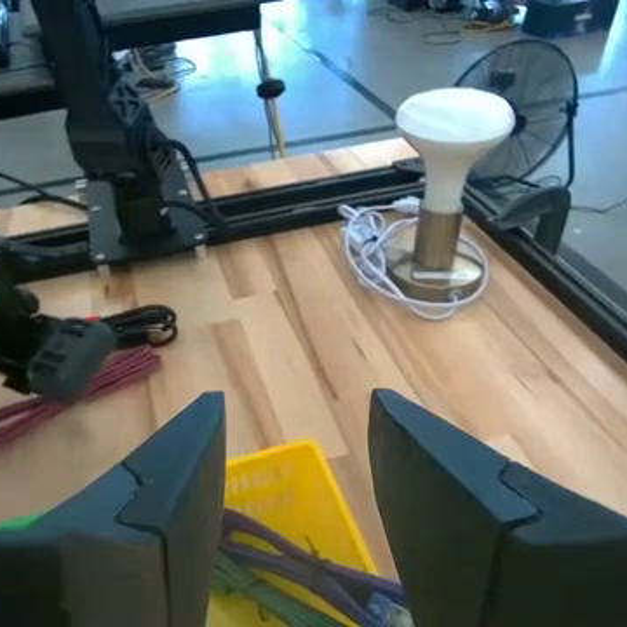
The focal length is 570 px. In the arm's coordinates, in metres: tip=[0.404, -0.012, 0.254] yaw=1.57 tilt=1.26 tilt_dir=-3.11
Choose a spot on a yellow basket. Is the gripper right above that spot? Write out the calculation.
Yellow basket: at (281, 486)
Spot straight below the gripper: below the picture
Error right in the picture ≈ -0.008 m
Error up in the picture ≈ 0.144 m
Picture right, in the arm's axes = (cos(yaw), sin(yaw)) = (cos(1.57), sin(1.57)) = (0.001, 1.000)
Picture up, in the arm's axes = (-sin(yaw), cos(yaw)) = (-1.000, 0.001)
Move = error right × picture right + error up × picture up = -0.008 × (0.001, 1.000) + 0.144 × (-1.000, 0.001) = (-0.144, -0.008) m
New position = tip + move = (0.404, -0.012) + (-0.144, -0.008) = (0.260, -0.020) m
Length of the move = √((-0.144)² + (-0.008)²) = 0.144 m
Lined up (within 0.02 m)? 0.144 ≥ 0.02, so no
